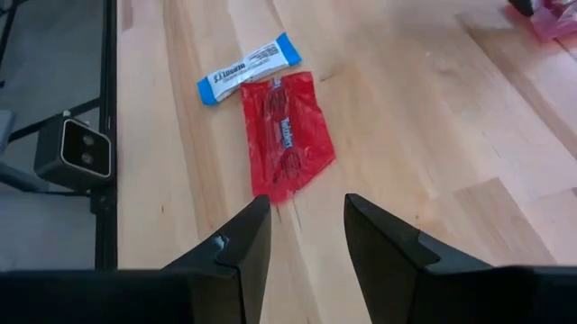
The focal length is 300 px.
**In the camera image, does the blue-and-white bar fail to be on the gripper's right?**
Yes

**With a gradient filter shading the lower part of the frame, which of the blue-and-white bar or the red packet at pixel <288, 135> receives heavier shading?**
The red packet

